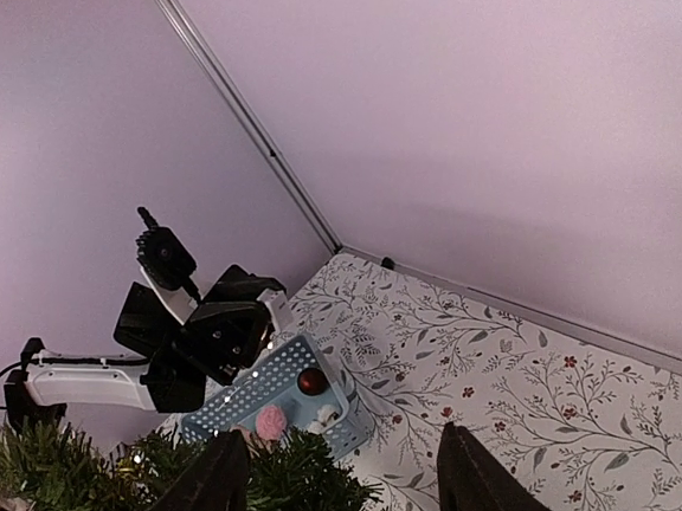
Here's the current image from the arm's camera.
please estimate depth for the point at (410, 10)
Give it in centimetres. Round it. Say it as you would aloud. thirty-six centimetres
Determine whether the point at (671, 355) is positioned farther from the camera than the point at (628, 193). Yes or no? yes
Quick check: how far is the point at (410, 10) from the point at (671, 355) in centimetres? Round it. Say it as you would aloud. fifty-one centimetres
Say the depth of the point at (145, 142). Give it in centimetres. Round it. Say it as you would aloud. seventy-two centimetres
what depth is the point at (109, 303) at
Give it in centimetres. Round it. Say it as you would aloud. seventy-five centimetres
